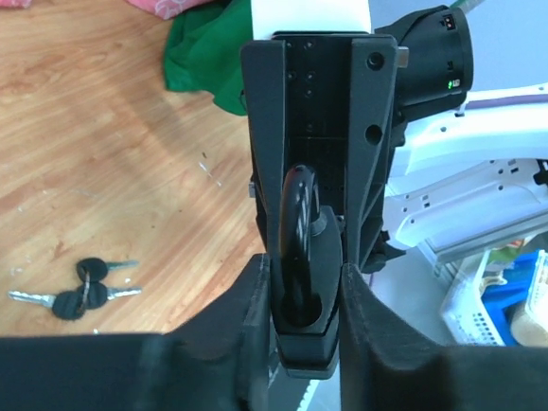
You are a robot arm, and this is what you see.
* **farther one between point (33, 134) and point (324, 329):** point (33, 134)
* **farther of point (235, 271) and point (259, 22):** point (235, 271)
* **point (114, 130) vs point (322, 184) closest:** point (322, 184)
* **point (301, 109) observed depth:** 21.0 cm
* **point (235, 271) to point (324, 329) straight line:** 42.0 cm
